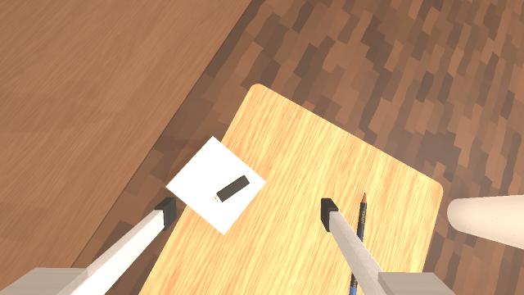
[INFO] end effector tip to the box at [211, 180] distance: 18cm.
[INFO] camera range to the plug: 30cm.
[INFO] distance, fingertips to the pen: 28cm.
